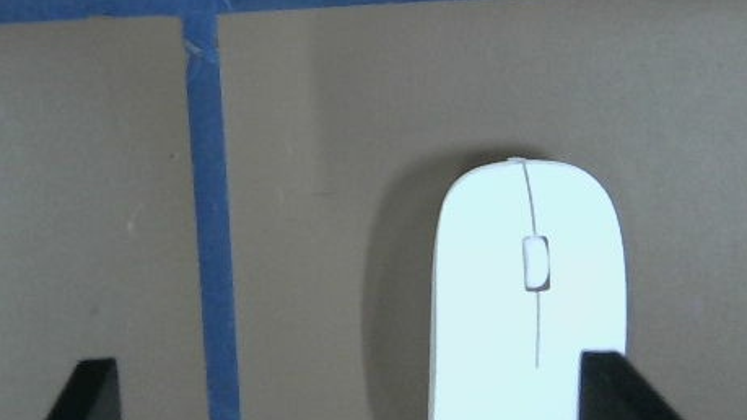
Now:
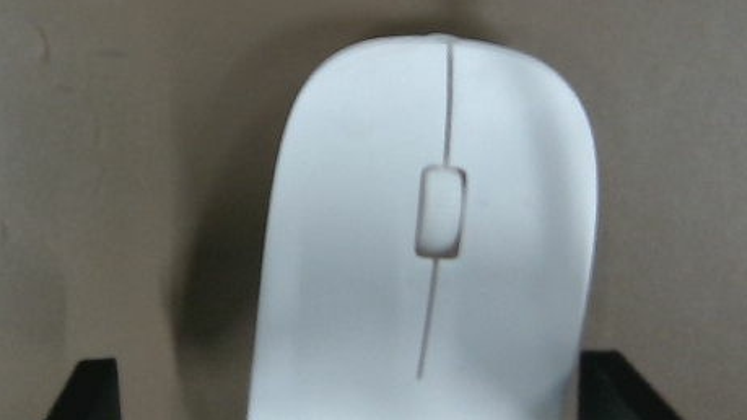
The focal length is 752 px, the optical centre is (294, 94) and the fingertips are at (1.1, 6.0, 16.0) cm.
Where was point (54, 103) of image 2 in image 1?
[285, 229]
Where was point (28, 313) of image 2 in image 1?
[270, 370]
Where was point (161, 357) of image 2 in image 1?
[358, 392]
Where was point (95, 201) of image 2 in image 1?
[312, 288]
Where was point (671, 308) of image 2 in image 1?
[676, 310]
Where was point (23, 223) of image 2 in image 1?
[267, 308]
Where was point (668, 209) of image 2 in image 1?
[662, 245]
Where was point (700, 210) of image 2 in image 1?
[682, 243]
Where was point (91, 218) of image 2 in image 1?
[310, 301]
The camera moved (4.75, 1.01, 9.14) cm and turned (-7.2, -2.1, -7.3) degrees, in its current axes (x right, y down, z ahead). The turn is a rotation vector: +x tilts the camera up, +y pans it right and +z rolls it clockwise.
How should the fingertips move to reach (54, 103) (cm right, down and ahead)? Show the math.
Match in image 1: (285, 229)
Lens distortion: small
With the camera's turn undone = (285, 229) rotated by (7.2, 2.1, 7.3) degrees = (302, 133)
Parallax in x = 302 - 54 = 248 px
Pixels from centre = 302 - 294 = 8 px
Depth = (focal length * move right - pixels from centre * move ahead) / parallax = (752 * 4.75 - 8 * 9.14) / 248 = (3572 - 73.12) / 248 = 3498.88 / 248 = 14.1 cm
Right of the camera = (x - centre x) * depth / focal length = (54 - 294) * 14.1 / 752 = -4.5 cm
Down from the camera = (y - centre y) * depth / focal length = (103 - 94) * 14.1 / 752 = 0.2 cm
Offset = (right, down, depth) - fingertips = (-4.5, 0.2, 14.1) - (1.1, 6.0, 16.0) = (-5.6, -5.8, -1.9) cm
Would the fingertips close on that exact spot? no
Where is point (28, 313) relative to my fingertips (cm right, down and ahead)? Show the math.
Match in image 1: (270, 370)
Lens distortion: small
With the camera's turn undone = (270, 370) rotated by (7.2, 2.1, 7.3) degrees = (270, 264)
Parallax in x = 270 - 28 = 242 px
Pixels from centre = 270 - 294 = -24 px
Depth = (focal length * move right - pixels from centre * move ahead) / parallax = (752 * 4.75 - (-24) * 9.14) / 242 = (3572 - (-219.36)) / 242 = 3791.36 / 242 = 15.7 cm
Right of the camera = (x - centre x) * depth / focal length = (28 - 294) * 15.7 / 752 = -5.6 cm
Down from the camera = (y - centre y) * depth / focal length = (313 - 94) * 15.7 / 752 = 4.6 cm
Offset = (right, down, depth) - fingertips = (-5.6, 4.6, 15.7) - (1.1, 6.0, 16.0) = (-6.7, -1.4, -0.3) cm
Would the fingertips close on that exact spot? no
